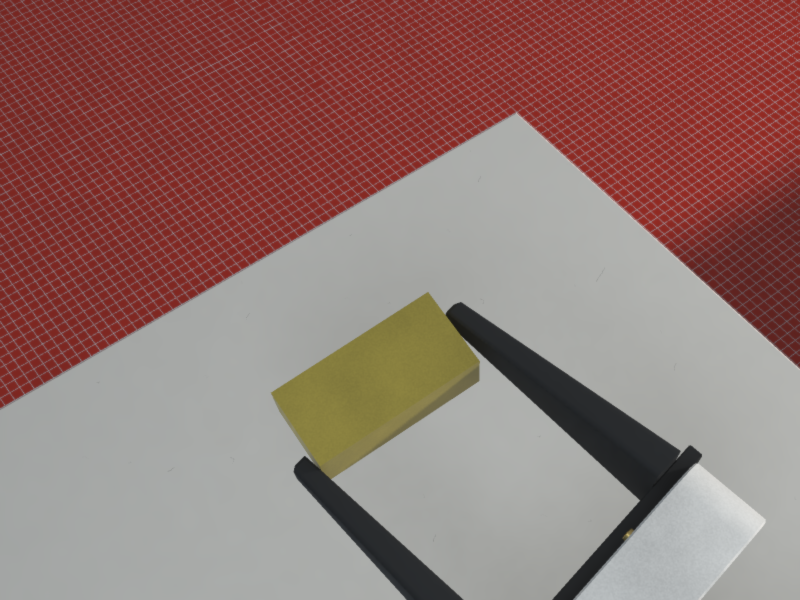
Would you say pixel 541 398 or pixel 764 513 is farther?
pixel 764 513

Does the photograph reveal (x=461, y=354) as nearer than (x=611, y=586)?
No

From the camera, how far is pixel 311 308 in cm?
67.7

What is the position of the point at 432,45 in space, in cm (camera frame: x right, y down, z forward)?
(5.2, -40.8, 203.3)

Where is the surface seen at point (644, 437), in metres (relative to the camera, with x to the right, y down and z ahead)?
(0.086, 0.048, 0.447)

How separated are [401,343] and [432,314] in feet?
0.05

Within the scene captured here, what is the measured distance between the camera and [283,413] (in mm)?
471

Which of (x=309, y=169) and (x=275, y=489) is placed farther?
(x=309, y=169)

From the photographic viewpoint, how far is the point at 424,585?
17.11 inches

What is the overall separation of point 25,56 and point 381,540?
1.73m

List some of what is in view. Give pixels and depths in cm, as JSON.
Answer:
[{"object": "block", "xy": [377, 385], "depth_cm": 46.7}]

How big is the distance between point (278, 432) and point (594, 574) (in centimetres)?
23.2

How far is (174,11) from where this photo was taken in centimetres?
206.9

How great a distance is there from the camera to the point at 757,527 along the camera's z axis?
0.43 metres

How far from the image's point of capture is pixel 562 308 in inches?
26.76

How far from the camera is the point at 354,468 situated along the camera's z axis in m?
0.62

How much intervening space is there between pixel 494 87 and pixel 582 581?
160.2cm

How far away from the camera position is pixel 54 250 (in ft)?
5.85
